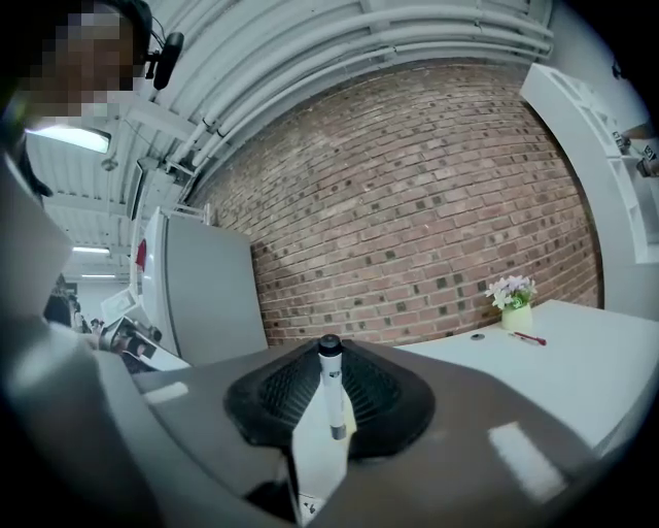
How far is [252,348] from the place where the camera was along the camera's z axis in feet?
2.428

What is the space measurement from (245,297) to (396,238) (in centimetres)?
83.4

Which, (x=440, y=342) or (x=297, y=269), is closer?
(x=440, y=342)

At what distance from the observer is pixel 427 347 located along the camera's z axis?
20.13 inches

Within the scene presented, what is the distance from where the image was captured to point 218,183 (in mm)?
1276

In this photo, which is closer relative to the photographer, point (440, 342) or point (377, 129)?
point (440, 342)

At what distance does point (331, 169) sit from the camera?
30.96 inches

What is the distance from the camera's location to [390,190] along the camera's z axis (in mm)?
662

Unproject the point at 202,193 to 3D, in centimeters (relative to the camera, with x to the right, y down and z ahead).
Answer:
(-150.4, -83.1, 144.1)

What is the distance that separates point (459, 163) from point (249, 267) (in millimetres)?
1250

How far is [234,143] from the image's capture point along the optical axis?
1197mm

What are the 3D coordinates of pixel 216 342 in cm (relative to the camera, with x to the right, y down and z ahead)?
(-51.1, 35.8, 56.9)

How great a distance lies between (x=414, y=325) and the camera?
0.601m

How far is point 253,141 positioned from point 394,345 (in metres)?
1.816

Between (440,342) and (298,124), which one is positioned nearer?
(440,342)

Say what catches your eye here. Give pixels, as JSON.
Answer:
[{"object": "pen", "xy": [331, 387]}]

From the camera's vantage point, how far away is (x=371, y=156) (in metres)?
0.700

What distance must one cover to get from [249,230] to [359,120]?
1.017 m
